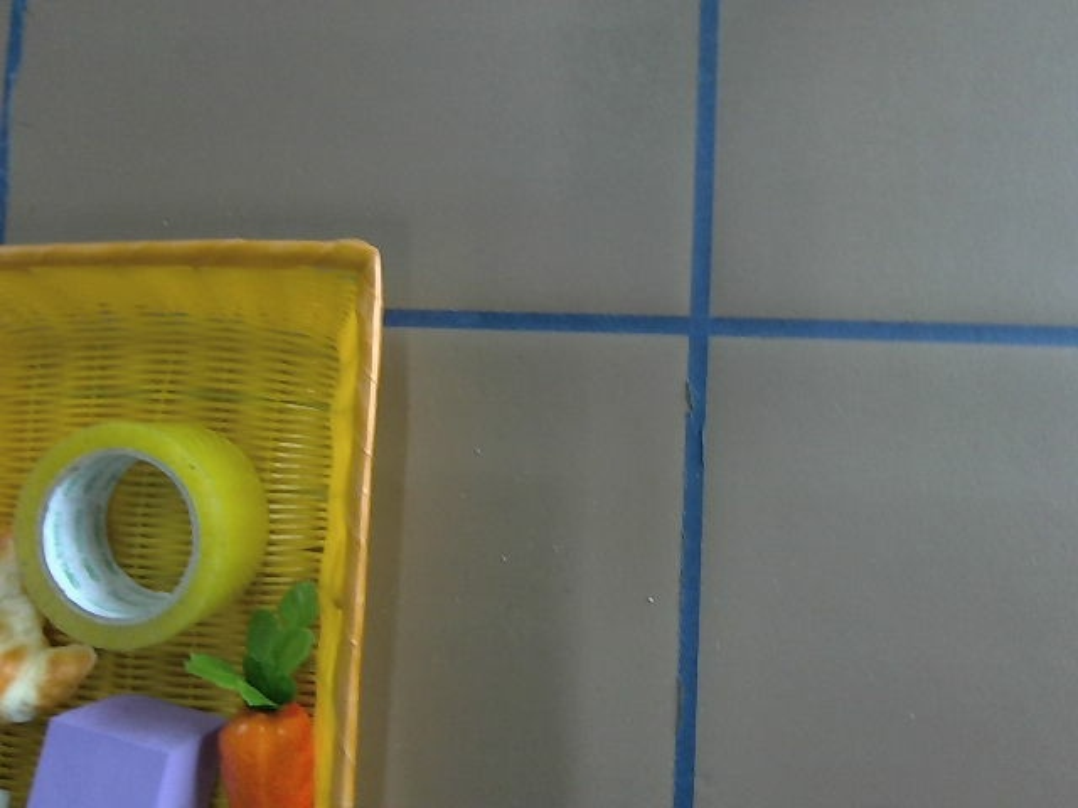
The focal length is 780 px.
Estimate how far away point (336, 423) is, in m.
0.397
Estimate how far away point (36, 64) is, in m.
0.455
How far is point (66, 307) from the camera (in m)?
0.413
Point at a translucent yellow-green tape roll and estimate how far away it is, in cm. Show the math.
Pixel: (73, 576)
Opposite edges: (141, 423), (141, 645)
Span in the image = 645 - 423 = 222 px
True span: about 10.4 cm
Distance from the camera = focal length * true span / span in the image = 780 * 10.4 / 222 = 36.5 cm
